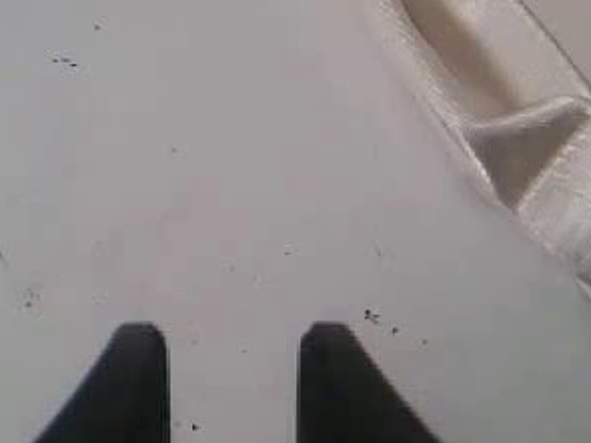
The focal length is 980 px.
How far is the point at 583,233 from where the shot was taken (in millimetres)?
245

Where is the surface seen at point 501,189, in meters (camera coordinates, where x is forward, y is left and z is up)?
(0.255, -0.052, 0.008)

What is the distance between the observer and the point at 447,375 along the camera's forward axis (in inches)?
9.40

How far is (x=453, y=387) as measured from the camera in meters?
0.24

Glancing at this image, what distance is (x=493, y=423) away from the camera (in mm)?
232

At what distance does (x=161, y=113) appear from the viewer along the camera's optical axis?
0.953 feet

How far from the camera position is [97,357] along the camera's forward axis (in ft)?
0.34

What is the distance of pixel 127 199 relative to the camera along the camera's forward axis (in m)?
0.28

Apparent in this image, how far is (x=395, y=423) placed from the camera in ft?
0.31

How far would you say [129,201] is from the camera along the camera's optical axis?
0.27 meters

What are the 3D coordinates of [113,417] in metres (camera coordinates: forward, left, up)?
(0.107, 0.020, -0.021)
